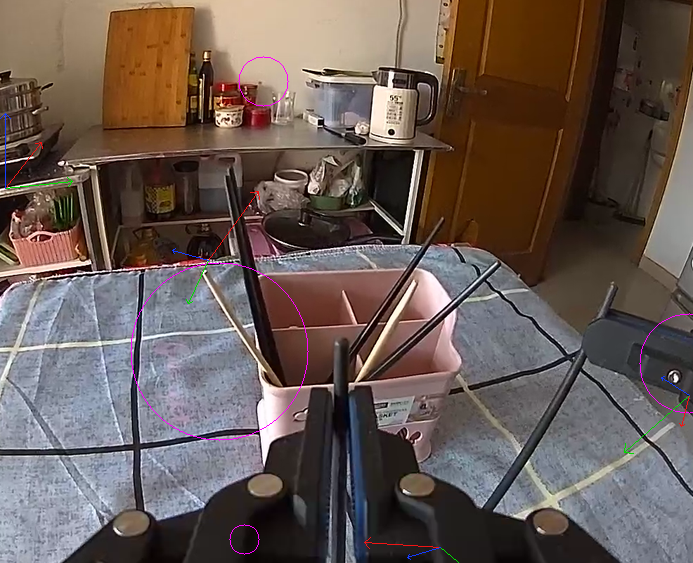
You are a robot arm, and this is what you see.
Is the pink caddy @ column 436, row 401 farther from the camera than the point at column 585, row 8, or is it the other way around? The point at column 585, row 8
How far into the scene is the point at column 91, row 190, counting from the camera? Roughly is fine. 103 centimetres
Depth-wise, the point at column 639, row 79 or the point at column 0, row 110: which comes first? The point at column 0, row 110
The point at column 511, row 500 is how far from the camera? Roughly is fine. 32 centimetres
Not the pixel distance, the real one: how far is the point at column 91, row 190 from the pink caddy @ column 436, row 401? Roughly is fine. 111 centimetres
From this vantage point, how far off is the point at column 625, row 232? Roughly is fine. 313 centimetres
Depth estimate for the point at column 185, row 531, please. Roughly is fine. 7 centimetres
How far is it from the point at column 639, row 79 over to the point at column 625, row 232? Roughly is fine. 138 centimetres
